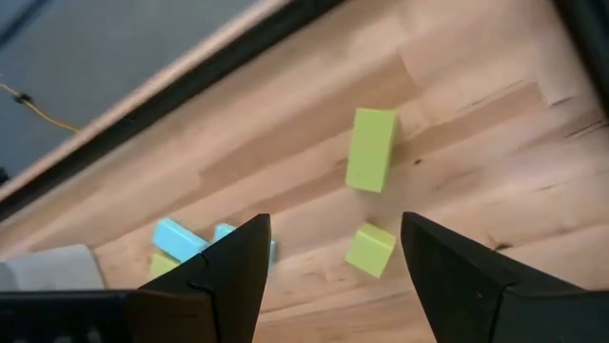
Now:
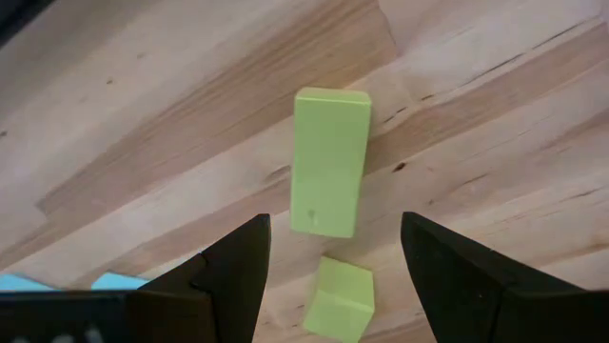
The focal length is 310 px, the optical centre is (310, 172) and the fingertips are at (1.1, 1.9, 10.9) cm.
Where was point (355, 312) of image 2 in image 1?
[380, 249]
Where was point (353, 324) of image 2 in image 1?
[378, 258]
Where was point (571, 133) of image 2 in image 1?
[528, 146]
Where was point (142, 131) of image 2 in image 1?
[269, 132]
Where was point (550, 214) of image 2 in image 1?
[522, 202]
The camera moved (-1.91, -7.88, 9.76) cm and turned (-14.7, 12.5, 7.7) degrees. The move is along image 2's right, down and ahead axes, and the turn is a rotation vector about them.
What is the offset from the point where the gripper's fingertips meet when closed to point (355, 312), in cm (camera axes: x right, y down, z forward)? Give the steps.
In image 1: (380, 249)
Lens distortion: small
Without the rotation = (380, 249) rotated by (14.7, -12.5, -7.7) degrees = (314, 162)
Parallax in y = 162 - 312 = -150 px
Pixels from centre = 162 - 172 = -10 px
Depth = (focal length · move down - pixels from centre · move ahead) / parallax = (310 · (-7.88) - (-10) · 9.76) / (-150) = (-2442.8 - (-97.6)) / (-150) = -2345.2 / (-150) = 15.6 cm
Right of the camera = (x - centre x) · depth / focal length = (355 - 310) · 15.6 / 310 = 2.3 cm
Down from the camera = (y - centre y) · depth / focal length = (312 - 172) · 15.6 / 310 = 7.0 cm
Offset = (right, down, depth) - fingertips = (2.3, 7.0, 15.6) - (1.1, 1.9, 10.9) = (1.2, 5.1, 4.7) cm
Between the fingers? no
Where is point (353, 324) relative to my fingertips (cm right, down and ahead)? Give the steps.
In image 1: (378, 258)
Lens distortion: small
Without the rotation = (378, 258) rotated by (14.7, -12.5, -7.7) degrees = (313, 170)
Parallax in y = 170 - 324 = -154 px
Pixels from centre = 170 - 172 = -2 px
Depth = (focal length · move down - pixels from centre · move ahead) / parallax = (310 · (-7.88) - (-2) · 9.76) / (-154) = (-2442.8 - (-19.52)) / (-154) = -2423.28 / (-154) = 15.7 cm
Right of the camera = (x - centre x) · depth / focal length = (353 - 310) · 15.7 / 310 = 2.2 cm
Down from the camera = (y - centre y) · depth / focal length = (324 - 172) · 15.7 / 310 = 7.7 cm
Offset = (right, down, depth) - fingertips = (2.2, 7.7, 15.7) - (1.1, 1.9, 10.9) = (1.1, 5.8, 4.8) cm
Between the fingers? no
